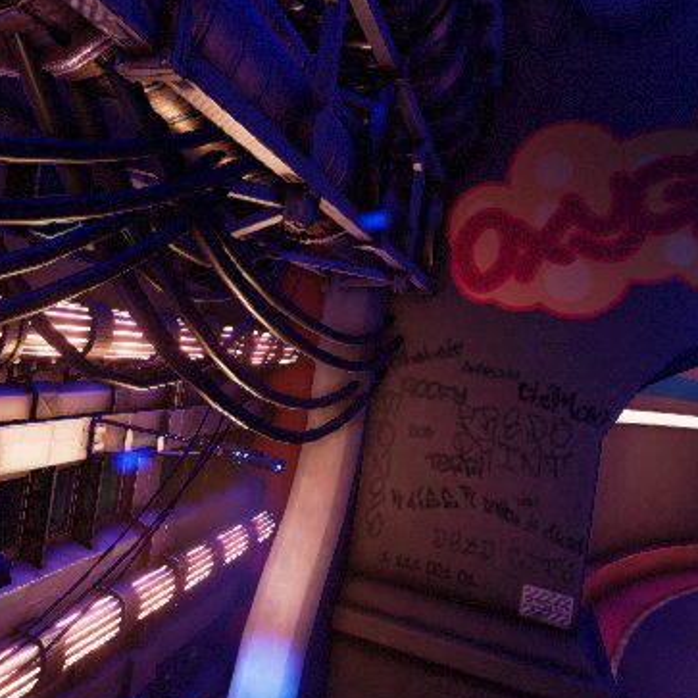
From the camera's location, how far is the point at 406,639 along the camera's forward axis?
1283 centimetres

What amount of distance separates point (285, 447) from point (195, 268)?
6.04m

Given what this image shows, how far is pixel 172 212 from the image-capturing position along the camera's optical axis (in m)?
11.5

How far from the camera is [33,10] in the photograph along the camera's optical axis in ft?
9.71

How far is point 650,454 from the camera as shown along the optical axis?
34.9 metres

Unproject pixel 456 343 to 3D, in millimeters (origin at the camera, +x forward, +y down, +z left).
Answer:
(13473, -164, -2189)

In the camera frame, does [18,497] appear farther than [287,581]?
No

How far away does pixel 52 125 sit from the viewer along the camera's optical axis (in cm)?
343

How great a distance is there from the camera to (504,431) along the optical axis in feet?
43.2

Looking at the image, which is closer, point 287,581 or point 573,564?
point 287,581

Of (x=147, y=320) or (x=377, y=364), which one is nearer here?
(x=147, y=320)

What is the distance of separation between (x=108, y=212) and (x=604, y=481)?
31107 mm

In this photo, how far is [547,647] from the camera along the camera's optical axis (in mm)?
12654

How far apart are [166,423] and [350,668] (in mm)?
6622

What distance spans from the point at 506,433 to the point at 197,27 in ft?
35.7

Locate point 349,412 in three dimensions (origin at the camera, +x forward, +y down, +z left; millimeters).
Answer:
(11179, 1107, 69)

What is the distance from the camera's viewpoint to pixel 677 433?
36.7 m

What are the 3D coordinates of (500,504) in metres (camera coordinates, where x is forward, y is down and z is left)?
(13.16, 3.12, -2.98)

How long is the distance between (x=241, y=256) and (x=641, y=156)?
9.87 m

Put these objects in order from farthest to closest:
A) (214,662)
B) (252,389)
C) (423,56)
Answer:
(214,662), (423,56), (252,389)

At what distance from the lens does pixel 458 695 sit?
1284 centimetres

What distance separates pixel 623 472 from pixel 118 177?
32848 millimetres

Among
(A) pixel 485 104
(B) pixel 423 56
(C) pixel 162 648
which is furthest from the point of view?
(A) pixel 485 104
